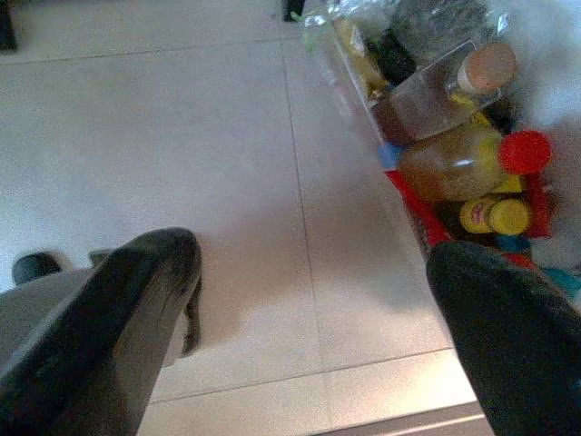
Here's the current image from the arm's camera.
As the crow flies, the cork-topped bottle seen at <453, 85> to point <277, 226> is 36.9 centimeters.
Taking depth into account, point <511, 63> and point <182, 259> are 33.9 centimeters apart.
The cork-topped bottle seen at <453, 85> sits 35.0 centimeters from the camera.
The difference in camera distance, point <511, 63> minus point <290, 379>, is -34.7 centimeters.
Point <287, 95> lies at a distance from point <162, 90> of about 20.9 centimeters.
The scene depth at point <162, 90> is 61.2 centimeters.
